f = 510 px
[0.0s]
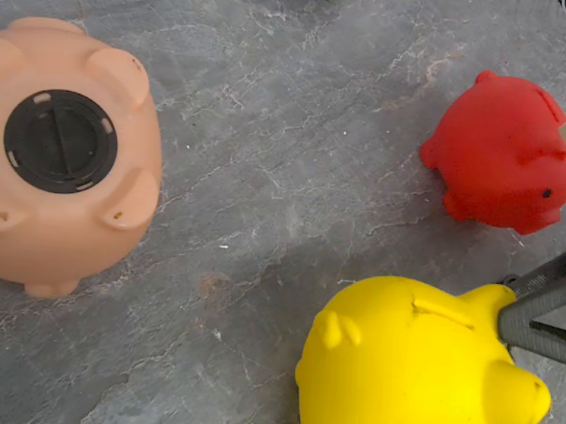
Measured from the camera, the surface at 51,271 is 9.3 inches away.
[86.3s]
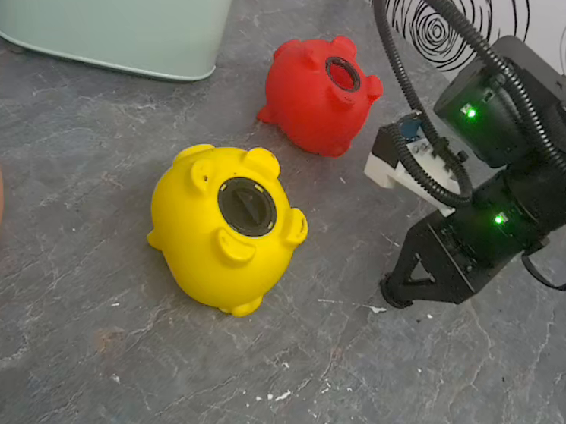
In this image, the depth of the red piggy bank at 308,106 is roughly 20.0 inches.
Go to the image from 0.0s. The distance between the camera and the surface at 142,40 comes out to 14.8 inches.
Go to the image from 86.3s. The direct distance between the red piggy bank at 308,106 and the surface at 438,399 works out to 10.9 inches.
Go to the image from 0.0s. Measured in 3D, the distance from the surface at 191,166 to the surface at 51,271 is 5.2 inches.
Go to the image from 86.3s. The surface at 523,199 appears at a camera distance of 14.0 inches.
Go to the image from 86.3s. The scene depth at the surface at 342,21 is 31.5 inches.
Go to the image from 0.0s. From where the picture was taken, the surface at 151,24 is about 15.1 inches away.
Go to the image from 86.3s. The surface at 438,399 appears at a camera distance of 17.1 inches.
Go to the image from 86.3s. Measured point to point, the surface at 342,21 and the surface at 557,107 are 21.3 inches apart.
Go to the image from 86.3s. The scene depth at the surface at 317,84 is 19.7 inches.
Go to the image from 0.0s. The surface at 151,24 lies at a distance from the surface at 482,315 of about 11.8 inches.
